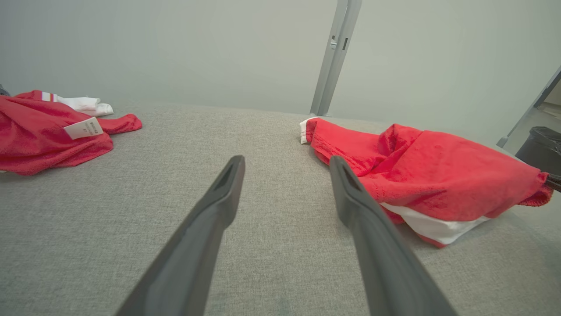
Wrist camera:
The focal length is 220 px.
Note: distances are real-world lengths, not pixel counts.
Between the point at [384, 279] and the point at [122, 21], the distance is 75 cm.
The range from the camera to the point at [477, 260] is 22 cm.
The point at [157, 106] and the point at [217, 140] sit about 17 cm from each other.
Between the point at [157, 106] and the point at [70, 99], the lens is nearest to the point at [70, 99].
